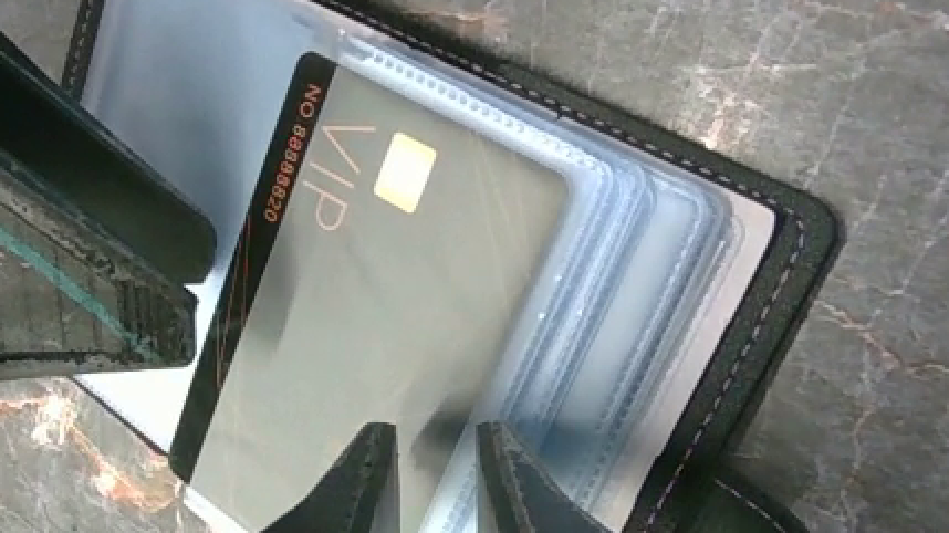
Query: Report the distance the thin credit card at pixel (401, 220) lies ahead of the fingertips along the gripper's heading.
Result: around 0.03 m
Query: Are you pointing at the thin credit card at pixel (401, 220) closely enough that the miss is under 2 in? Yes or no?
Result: yes
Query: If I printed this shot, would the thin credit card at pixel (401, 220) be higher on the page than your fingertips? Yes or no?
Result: yes
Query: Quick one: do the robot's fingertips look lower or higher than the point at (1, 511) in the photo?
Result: higher
